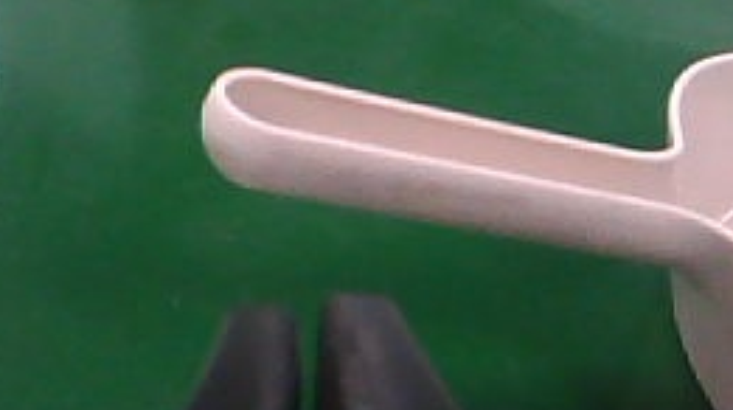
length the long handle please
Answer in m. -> 0.117 m
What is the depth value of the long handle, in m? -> 0.302 m
